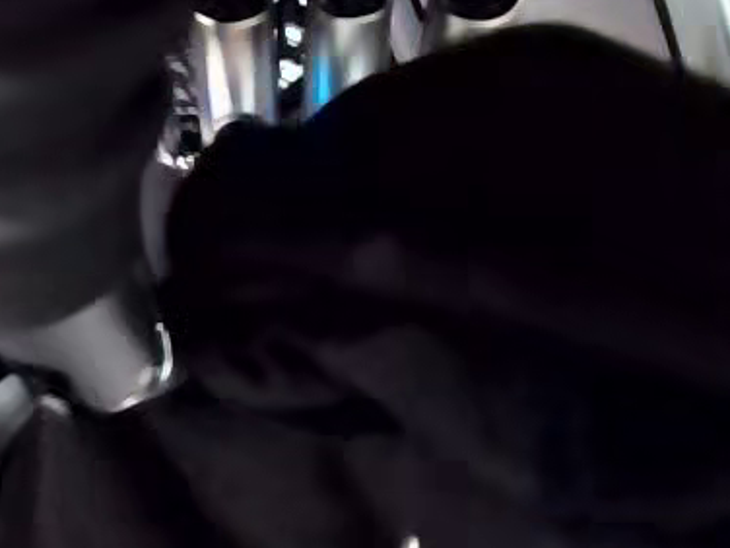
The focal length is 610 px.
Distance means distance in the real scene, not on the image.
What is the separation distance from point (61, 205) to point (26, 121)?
0.013 meters

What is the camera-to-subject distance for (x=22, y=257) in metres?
0.069

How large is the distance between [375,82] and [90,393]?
7.2 centimetres

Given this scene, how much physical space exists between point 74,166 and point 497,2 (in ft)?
0.239

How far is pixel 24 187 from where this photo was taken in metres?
0.061

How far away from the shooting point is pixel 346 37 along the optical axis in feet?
0.376

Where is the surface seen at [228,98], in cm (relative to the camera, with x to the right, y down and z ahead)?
(-2.9, -3.7, 12.8)

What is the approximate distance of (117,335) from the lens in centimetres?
8.9

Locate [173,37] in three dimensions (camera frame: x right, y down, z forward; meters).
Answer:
(-0.020, -0.025, 0.063)

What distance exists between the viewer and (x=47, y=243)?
0.228 feet

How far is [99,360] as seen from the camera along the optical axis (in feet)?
0.298

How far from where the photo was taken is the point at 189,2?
6.3 centimetres

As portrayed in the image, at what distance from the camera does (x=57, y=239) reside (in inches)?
2.74

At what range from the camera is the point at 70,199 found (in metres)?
0.066

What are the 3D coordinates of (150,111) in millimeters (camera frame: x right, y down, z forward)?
(-24, -18, 67)
